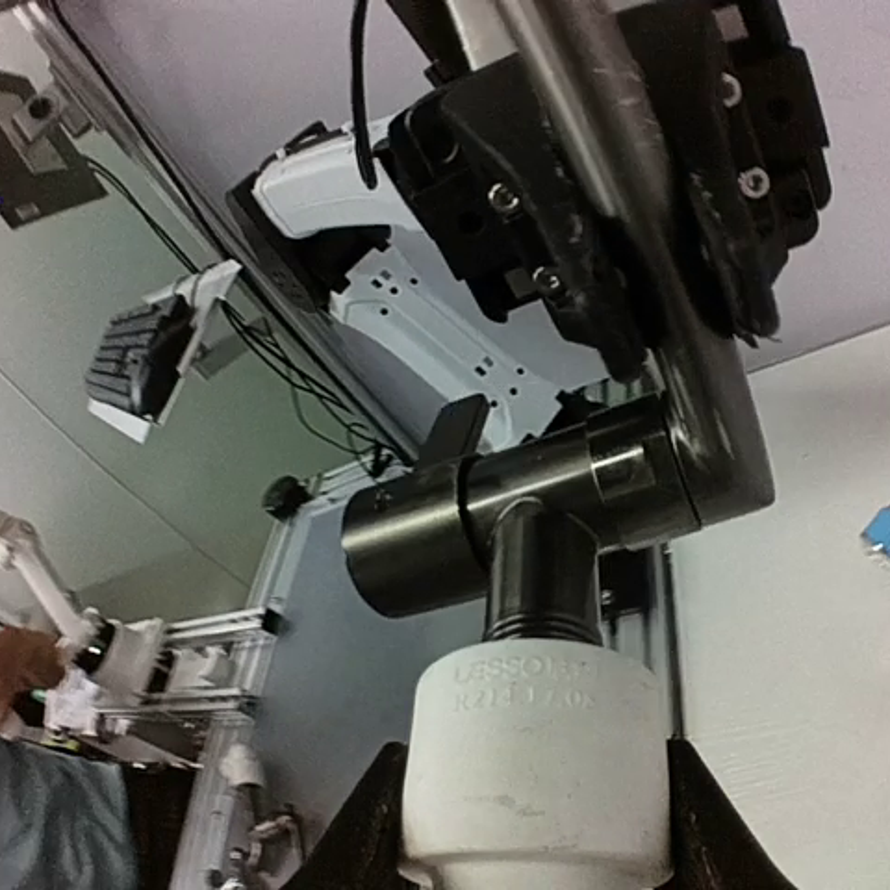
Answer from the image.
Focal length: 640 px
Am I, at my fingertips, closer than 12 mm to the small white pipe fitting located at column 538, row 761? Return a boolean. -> False
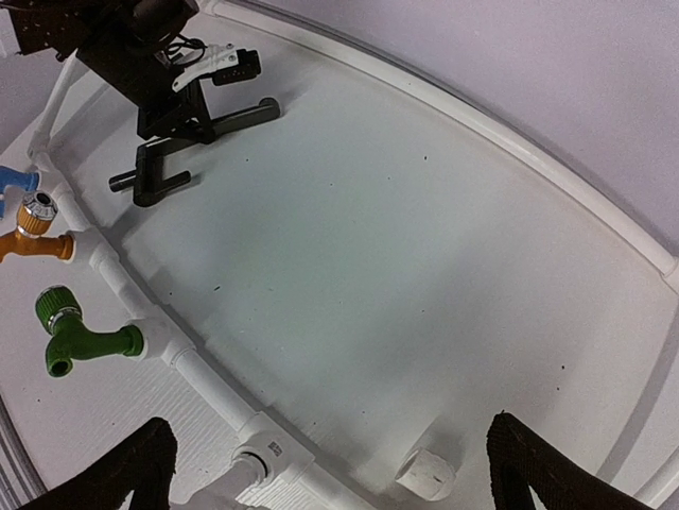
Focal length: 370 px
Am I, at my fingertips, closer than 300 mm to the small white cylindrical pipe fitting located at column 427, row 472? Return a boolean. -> True
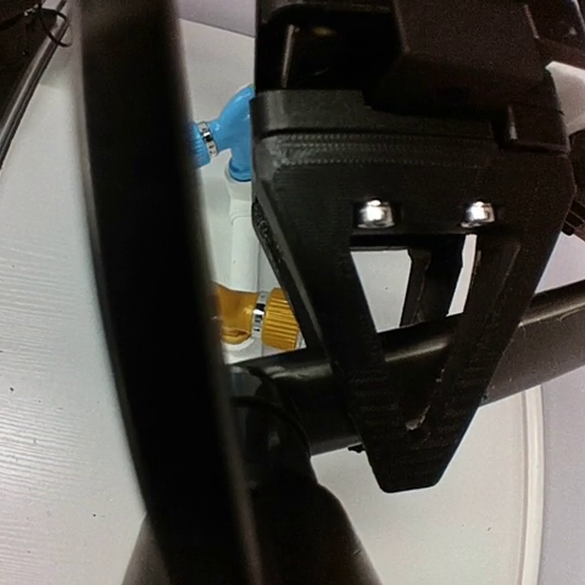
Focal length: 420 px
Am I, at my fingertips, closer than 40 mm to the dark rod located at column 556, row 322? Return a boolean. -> False
